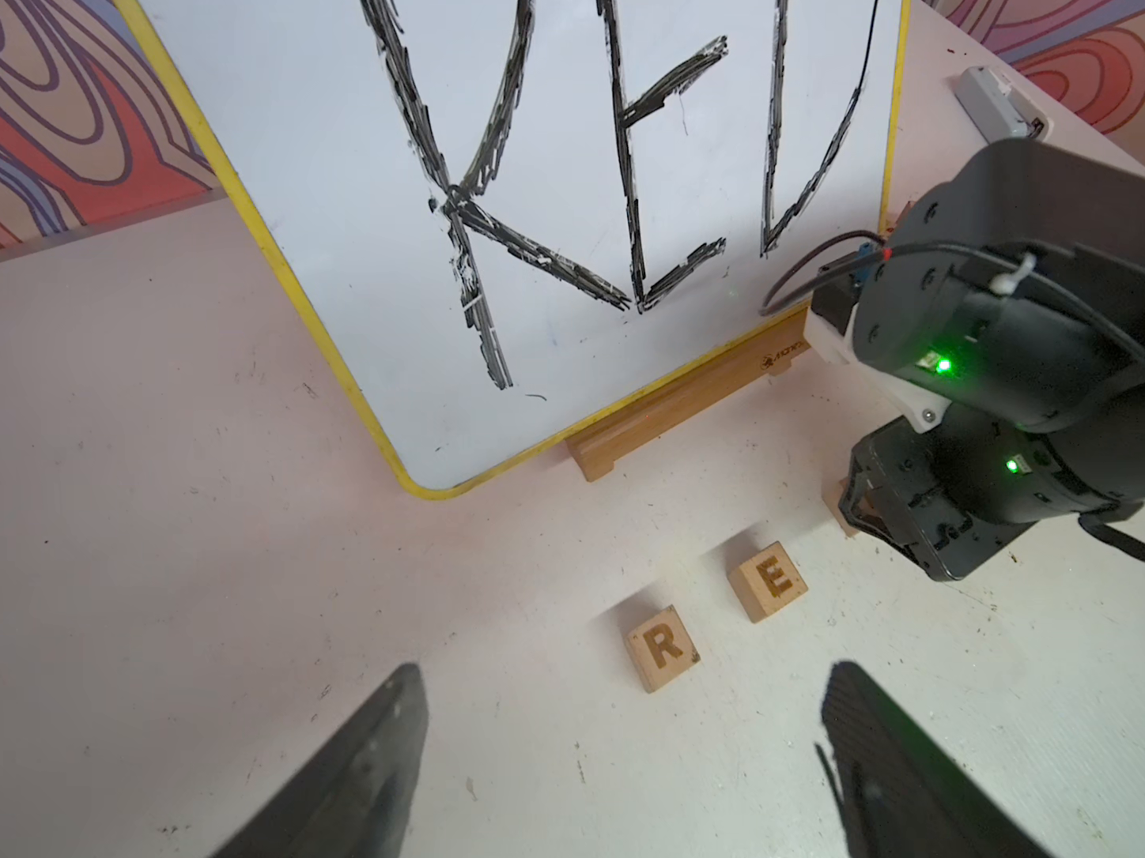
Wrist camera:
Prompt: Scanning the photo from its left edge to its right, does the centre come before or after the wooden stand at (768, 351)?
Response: before

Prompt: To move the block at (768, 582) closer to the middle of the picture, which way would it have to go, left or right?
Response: left

